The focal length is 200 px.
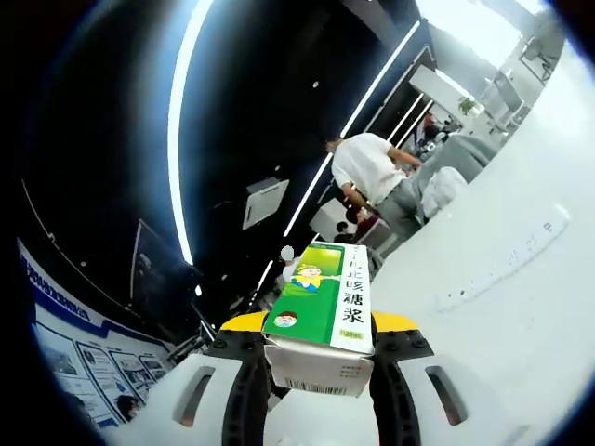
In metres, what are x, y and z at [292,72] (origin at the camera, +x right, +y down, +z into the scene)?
(-0.332, -2.093, 2.072)

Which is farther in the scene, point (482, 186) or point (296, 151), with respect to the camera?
point (296, 151)

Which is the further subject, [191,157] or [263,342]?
[191,157]

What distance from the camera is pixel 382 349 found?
0.214 ft

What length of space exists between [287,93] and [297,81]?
23.3cm

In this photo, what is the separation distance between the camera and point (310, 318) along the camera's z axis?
0.091m

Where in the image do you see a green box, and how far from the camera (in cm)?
[322,296], 10.8 cm

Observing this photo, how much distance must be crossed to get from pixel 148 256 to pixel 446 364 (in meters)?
0.950

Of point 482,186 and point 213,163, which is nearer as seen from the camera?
point 482,186

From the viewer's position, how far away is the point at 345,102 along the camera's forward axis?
3.351m

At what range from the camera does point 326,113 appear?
10.692 feet

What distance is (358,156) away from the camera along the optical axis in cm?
160.4

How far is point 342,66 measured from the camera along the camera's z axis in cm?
252.1

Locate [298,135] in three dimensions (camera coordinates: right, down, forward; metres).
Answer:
(-0.315, -1.617, 3.220)

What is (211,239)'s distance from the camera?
3289 millimetres

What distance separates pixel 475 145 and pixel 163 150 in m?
2.681

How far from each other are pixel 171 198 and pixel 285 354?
229.0cm

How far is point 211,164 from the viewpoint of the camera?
226.1 centimetres
